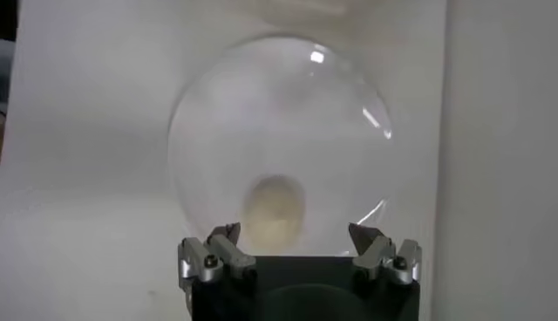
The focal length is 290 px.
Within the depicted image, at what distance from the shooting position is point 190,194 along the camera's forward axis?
379 millimetres

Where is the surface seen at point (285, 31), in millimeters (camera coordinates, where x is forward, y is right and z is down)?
(425, 5, -194)

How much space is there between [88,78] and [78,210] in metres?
0.165

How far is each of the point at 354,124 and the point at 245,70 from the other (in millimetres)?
177

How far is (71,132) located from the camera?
356mm

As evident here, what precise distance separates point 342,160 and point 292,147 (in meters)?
0.078

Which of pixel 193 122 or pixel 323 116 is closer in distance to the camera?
pixel 193 122

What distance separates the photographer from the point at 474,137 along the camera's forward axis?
0.417 m

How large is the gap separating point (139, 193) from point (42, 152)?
122mm

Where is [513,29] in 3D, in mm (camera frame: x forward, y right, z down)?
(375, 301, -176)

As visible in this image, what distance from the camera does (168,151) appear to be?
36.8 centimetres

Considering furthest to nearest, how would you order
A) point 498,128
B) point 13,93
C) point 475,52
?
point 475,52 → point 498,128 → point 13,93

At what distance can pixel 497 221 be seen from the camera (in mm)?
374

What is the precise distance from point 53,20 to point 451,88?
1.879 feet

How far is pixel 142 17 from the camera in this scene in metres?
0.381

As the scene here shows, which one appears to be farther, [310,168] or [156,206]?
[310,168]

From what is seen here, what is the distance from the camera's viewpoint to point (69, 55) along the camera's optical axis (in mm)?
359

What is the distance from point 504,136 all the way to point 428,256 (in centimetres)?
21.0

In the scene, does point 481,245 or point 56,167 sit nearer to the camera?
point 56,167

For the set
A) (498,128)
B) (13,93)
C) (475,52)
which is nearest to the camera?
(13,93)

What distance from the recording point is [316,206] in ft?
1.382

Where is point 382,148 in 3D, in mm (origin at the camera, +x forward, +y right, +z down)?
(444, 154, -23)

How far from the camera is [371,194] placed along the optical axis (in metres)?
0.441
